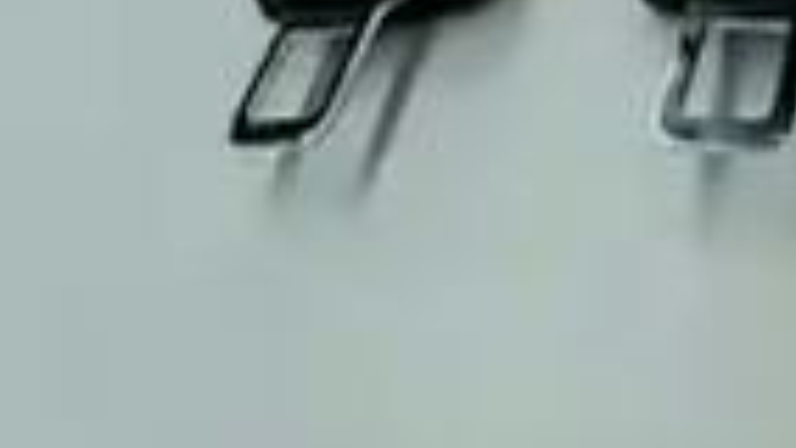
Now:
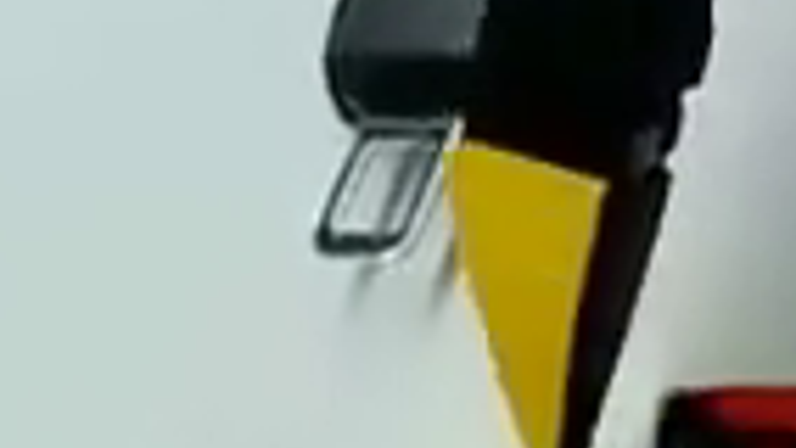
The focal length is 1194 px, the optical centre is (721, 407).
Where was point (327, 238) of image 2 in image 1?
[246, 128]
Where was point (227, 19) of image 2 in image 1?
out of view
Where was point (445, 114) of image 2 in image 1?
out of view
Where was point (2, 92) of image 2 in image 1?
out of view
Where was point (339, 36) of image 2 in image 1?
out of view
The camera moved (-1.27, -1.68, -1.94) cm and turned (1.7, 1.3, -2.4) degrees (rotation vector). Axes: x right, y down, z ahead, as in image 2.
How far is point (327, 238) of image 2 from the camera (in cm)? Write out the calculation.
In image 1: (246, 128)
Lens distortion: too large to triangulate
Depth by eye ~ 23.2 cm
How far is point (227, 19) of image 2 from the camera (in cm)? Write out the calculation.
In image 1: out of view, so can't triangulate
Depth by eye ~ 27.8 cm
